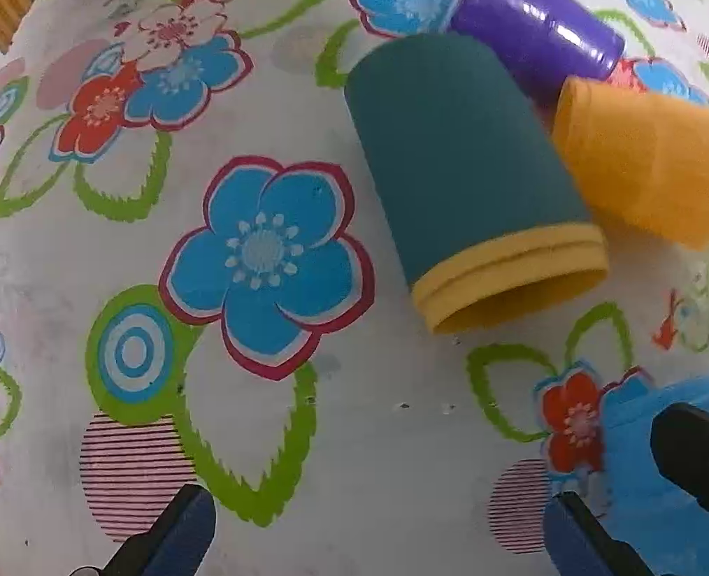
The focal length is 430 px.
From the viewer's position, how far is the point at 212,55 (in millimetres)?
211

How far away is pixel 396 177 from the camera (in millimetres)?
132

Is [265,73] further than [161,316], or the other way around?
[265,73]

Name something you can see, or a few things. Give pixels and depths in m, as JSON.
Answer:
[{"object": "purple cup", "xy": [538, 27], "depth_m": 0.148}, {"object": "orange cup", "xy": [649, 160], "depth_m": 0.126}]

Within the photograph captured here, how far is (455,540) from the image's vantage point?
0.134 meters

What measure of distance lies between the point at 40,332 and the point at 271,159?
134mm

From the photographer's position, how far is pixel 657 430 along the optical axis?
3.16 inches

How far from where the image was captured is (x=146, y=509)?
0.139 m

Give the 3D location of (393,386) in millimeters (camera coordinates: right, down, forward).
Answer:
(14, 35, 152)

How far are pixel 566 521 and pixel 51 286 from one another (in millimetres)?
226

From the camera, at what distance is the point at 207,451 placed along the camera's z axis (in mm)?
146

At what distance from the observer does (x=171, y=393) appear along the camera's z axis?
0.504ft

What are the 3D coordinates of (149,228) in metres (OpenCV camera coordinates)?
(-0.091, -0.030, 0.176)

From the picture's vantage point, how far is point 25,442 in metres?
0.148

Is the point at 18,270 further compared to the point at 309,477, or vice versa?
the point at 18,270

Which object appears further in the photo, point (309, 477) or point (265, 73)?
point (265, 73)

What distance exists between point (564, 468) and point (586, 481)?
0.012 m

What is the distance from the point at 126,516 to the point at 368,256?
145 mm
